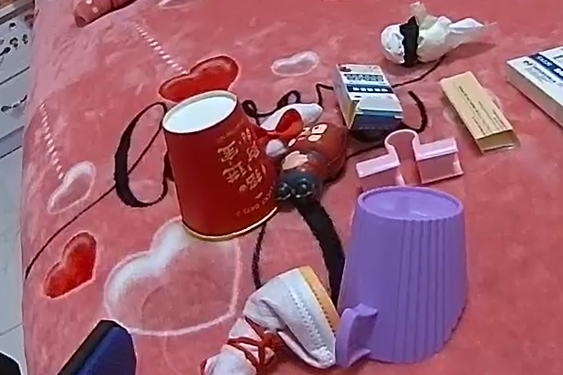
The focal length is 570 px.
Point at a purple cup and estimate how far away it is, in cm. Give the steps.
Location: (402, 290)
Opposite edges: (344, 274), (466, 282)
Apparent size = sqrt((466 - 344)^2 + (282 - 274)^2) = 122 px
Real size ≈ 6.1 cm
Distance from the camera = focal length * real size / apparent size = 570 * 6.1 / 122 = 28.5 cm
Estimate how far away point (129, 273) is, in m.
0.349
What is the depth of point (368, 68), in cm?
45.7
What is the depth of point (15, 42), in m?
1.494
